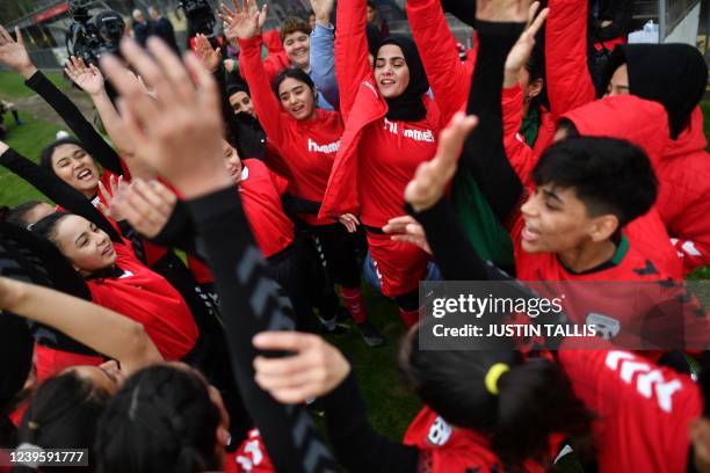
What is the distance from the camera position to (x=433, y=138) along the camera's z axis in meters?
2.61

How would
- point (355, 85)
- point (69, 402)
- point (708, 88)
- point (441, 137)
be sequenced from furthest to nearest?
point (708, 88)
point (355, 85)
point (69, 402)
point (441, 137)

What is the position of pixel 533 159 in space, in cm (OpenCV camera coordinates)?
(81, -35, 205)

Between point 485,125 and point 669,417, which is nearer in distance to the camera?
point 669,417

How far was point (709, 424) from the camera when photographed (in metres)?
0.98

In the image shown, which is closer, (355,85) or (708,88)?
(355,85)

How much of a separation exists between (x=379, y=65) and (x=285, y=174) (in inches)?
39.7

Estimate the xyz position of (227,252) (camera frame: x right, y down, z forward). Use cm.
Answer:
(-26, 3, 92)

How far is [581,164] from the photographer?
1423 mm

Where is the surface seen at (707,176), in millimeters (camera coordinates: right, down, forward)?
(1457, -247, 1868)

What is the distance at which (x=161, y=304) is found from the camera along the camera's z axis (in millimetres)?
2156

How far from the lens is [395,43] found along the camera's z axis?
8.57ft

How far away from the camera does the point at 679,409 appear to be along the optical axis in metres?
1.07

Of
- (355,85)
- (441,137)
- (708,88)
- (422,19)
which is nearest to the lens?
(441,137)

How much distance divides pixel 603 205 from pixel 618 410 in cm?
62

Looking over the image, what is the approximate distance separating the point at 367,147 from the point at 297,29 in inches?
86.1

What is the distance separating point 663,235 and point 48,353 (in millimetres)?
2360

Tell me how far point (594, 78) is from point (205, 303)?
2701 mm

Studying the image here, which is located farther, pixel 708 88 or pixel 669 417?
pixel 708 88

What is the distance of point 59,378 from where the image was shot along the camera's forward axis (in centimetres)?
132

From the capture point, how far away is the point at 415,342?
1.31 meters

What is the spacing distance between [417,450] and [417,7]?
1.81m

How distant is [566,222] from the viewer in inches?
56.9
